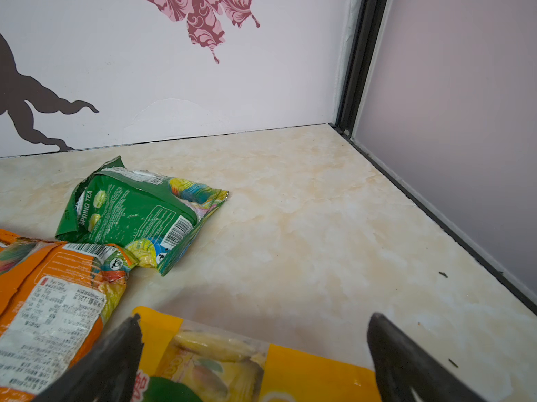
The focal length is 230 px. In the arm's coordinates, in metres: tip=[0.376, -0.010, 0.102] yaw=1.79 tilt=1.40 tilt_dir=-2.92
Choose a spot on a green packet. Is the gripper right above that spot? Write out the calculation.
Green packet: pixel (144, 211)
Going straight down, the gripper lands at: (252, 362)
Gap right in the picture ≈ -0.101 m
Gap up in the picture ≈ 0.124 m
Picture right, in the arm's axes = (cos(yaw), sin(yaw)) = (cos(1.79), sin(1.79)) = (-0.217, 0.976)
Picture up, in the arm's axes = (-sin(yaw), cos(yaw)) = (-0.976, -0.217)
Move = gap right * picture right + gap up * picture up = -0.101 * (-0.217, 0.976) + 0.124 * (-0.976, -0.217) = (-0.099, -0.125) m
Target = tip + move = (0.376, -0.010) + (-0.099, -0.125) = (0.277, -0.135) m
Length of the move = sqrt((-0.099)^2 + (-0.125)^2) = 0.159 m
Lined up (within 0.02 m)? 0.159 >= 0.02, so no
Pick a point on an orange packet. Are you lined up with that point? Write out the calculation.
Orange packet: pixel (47, 327)
Going straight down, the gripper lands at: (252, 362)
Gap right in the picture ≈ -0.135 m
Gap up in the picture ≈ 0.029 m
Picture right, in the arm's axes = (cos(yaw), sin(yaw)) = (cos(1.79), sin(1.79)) = (-0.217, 0.976)
Picture up, in the arm's axes = (-sin(yaw), cos(yaw)) = (-0.976, -0.217)
Move = gap right * picture right + gap up * picture up = -0.135 * (-0.217, 0.976) + 0.029 * (-0.976, -0.217) = (0.001, -0.138) m
Target = tip + move = (0.376, -0.010) + (0.001, -0.138) = (0.377, -0.148) m
Length of the move = sqrt(0.001^2 + (-0.138)^2) = 0.138 m
Lined up (within 0.02 m)? 0.138 >= 0.02, so no
